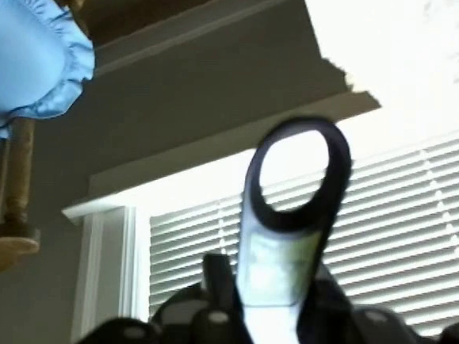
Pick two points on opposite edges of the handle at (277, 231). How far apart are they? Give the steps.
True size ≈ 2.0 cm
Edges: (240, 222), (325, 244)
Apparent size = √((325 - 240)² + (244 - 222)²) = 88 px
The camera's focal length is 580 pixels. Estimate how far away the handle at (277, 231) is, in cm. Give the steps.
Depth = focal length · true size / apparent size = 580 · 2.0 / 88 = 13.2 cm
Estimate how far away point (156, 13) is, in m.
1.306
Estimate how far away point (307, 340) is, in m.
0.148
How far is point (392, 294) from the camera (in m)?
0.764
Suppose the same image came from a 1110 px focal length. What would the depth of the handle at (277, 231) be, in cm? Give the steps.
Depth = focal length · true size / apparent size = 1110 · 2.0 / 88 = 25.2 cm
